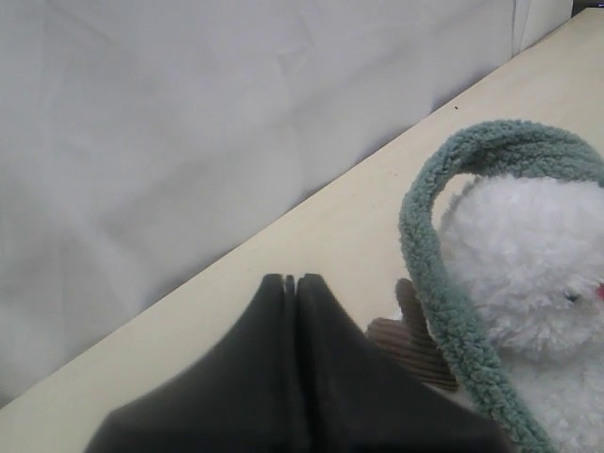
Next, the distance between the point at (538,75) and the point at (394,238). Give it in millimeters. 408 millimeters
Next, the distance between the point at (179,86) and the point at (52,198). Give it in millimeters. 154 millimeters
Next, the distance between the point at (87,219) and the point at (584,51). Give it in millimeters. 759 millimeters
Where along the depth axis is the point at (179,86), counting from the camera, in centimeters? 45.2 centimeters
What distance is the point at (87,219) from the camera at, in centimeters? 44.0 centimeters
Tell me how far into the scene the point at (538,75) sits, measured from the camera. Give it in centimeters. 71.4 centimeters
